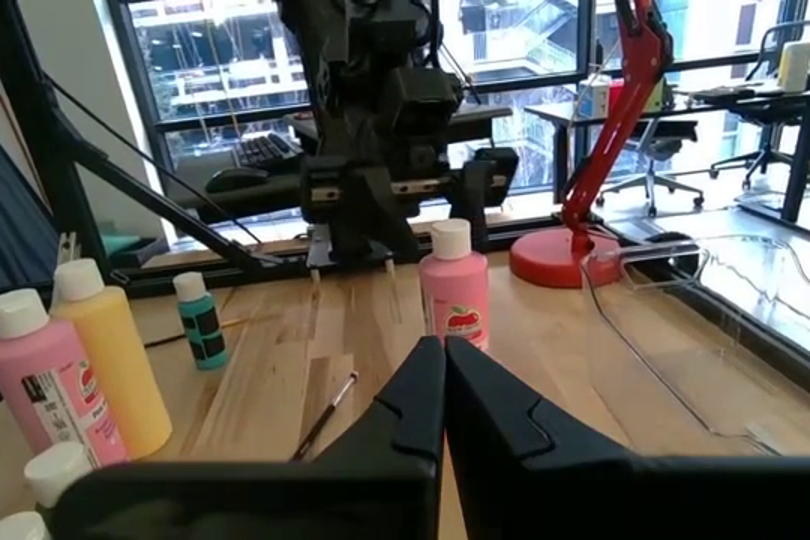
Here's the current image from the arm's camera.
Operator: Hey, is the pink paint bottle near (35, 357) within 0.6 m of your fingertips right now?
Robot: yes
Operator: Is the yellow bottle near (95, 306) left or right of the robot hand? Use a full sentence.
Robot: To bring the tool in line with the yellow bottle near (95, 306), nudge it left.
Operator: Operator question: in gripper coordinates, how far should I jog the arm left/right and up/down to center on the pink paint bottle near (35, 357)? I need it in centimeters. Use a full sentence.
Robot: It's 23.8 cm left and 9.9 cm down in the gripper's frame.
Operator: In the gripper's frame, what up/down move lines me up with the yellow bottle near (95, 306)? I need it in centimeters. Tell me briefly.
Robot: Shift 9.0 cm down.
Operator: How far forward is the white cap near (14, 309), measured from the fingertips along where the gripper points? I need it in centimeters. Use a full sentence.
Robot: Along where the gripper points, the separation between its tips and the white cap near (14, 309) is 17.2 cm.
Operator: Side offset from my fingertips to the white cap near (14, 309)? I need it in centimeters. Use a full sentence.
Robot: To line the gripper up with the white cap near (14, 309), it needs to move 24.9 cm left.
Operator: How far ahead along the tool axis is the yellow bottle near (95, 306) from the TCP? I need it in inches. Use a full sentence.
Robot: Ignoring sideways offset, the yellow bottle near (95, 306) is ahead of the fingertips along the gripper's axis by 8.6 in.
